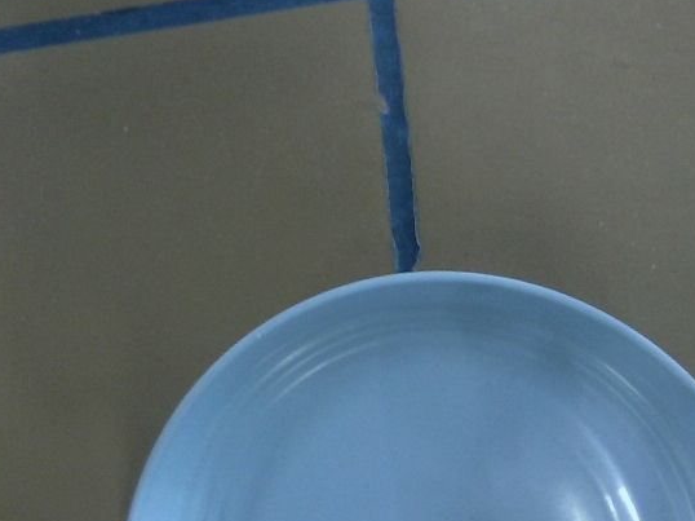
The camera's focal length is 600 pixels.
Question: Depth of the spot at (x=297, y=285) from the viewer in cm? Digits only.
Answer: 21.1

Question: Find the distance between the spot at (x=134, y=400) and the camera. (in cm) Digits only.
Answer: 21.6

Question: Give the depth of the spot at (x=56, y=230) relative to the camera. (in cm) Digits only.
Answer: 22.3

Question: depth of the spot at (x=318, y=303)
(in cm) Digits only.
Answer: 18.3

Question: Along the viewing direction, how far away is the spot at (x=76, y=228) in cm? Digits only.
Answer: 22.2

